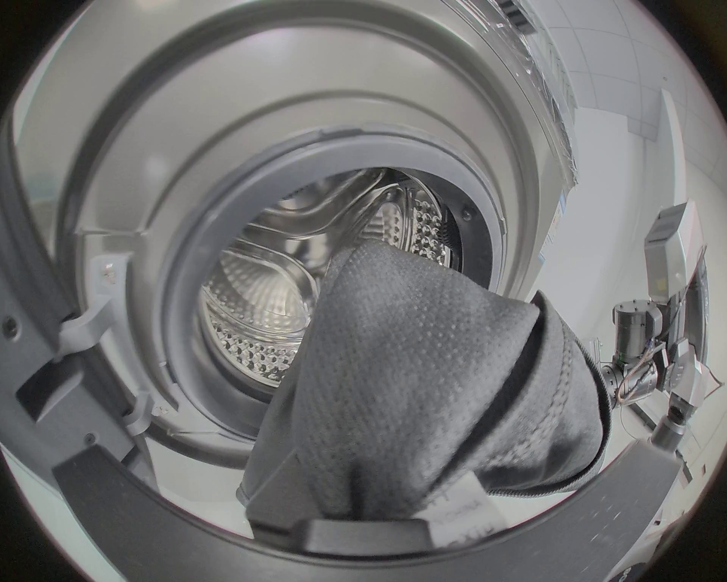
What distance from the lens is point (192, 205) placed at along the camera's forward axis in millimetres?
63

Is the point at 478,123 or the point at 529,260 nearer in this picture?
the point at 478,123

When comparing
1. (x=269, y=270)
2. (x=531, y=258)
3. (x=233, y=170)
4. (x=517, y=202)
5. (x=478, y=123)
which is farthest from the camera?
(x=269, y=270)

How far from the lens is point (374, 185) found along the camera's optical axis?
38.7 cm

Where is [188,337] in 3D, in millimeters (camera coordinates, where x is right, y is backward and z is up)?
(-96, -84, -26)

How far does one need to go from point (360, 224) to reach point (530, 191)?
1.054 feet

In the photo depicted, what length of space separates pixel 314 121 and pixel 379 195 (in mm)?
363

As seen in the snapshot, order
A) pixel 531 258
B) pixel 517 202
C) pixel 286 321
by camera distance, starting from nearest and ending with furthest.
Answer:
pixel 517 202 → pixel 531 258 → pixel 286 321

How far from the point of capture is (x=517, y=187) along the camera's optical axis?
14.9 cm

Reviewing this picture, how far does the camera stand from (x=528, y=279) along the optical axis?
10.14 inches

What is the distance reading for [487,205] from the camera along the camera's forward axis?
136 millimetres

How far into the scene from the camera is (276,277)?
0.395 m

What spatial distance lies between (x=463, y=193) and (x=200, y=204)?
6.07 inches

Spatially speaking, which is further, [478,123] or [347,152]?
[478,123]

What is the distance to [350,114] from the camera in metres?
0.074

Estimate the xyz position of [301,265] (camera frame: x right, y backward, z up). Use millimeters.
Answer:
(-128, -395, 52)

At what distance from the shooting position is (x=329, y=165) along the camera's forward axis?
0.078 meters

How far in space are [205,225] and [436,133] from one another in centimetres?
13.5

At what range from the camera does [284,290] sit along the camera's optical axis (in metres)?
0.418

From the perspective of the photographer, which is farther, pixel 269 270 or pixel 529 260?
pixel 269 270

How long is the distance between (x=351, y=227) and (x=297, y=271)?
14.9 cm

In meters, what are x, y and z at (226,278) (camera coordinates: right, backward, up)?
(-0.281, -0.354, 0.023)
